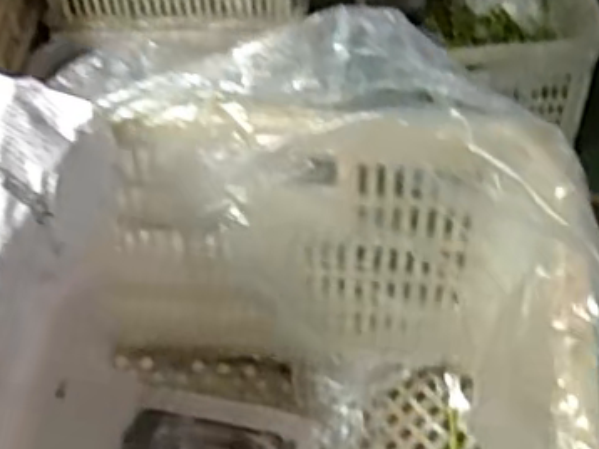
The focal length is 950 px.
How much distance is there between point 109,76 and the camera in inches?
25.14

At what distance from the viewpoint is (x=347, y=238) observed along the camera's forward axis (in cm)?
71.8

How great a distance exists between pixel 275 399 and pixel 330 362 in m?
0.064

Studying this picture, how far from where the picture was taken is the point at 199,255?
0.754m

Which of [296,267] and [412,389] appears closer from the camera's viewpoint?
[296,267]

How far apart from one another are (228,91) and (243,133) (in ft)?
0.109

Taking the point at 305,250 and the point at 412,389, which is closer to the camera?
the point at 305,250

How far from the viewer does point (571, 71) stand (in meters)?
1.673

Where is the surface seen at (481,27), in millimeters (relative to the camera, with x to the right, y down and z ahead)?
(365, -396, 1887)

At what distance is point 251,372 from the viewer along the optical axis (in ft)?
2.855

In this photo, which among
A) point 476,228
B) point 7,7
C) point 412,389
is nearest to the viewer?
point 476,228

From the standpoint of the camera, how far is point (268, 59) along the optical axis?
0.600 metres

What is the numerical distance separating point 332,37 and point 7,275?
247 mm

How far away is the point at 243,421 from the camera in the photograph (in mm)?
841

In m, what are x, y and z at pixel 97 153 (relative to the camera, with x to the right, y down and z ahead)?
(-0.134, -0.048, 0.628)

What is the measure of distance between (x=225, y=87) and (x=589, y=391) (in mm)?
278

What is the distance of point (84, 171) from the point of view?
2.029 ft

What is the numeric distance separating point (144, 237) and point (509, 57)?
3.367 feet

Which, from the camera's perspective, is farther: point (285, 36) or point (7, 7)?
point (7, 7)

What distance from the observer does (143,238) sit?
2.436 ft

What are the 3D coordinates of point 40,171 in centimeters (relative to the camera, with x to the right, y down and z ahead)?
(-15.9, -3.3, 58.3)

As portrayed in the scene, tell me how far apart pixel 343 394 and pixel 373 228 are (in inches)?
7.89

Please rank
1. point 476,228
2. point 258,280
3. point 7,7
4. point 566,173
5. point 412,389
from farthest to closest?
point 7,7 → point 412,389 → point 258,280 → point 476,228 → point 566,173
